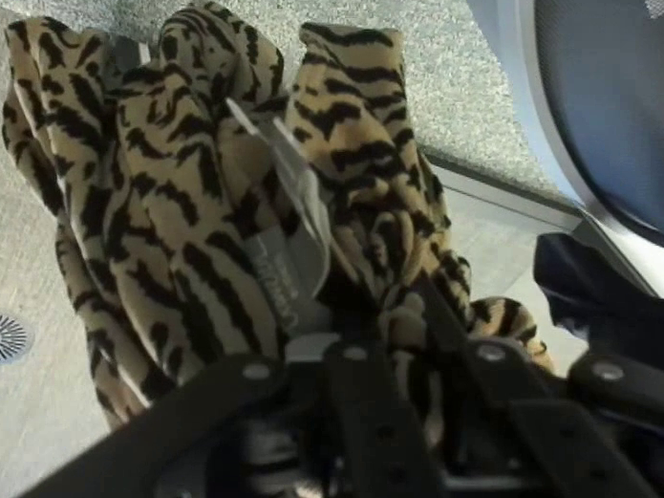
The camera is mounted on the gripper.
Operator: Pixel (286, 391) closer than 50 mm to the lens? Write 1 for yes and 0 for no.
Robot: 0
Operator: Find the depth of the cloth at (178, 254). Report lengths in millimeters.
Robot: 155 mm
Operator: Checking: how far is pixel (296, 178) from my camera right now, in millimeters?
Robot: 160 mm
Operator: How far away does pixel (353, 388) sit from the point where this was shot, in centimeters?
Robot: 11.3 cm
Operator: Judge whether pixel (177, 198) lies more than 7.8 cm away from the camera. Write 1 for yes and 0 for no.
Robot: 1
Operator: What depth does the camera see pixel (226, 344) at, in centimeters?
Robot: 14.8 cm
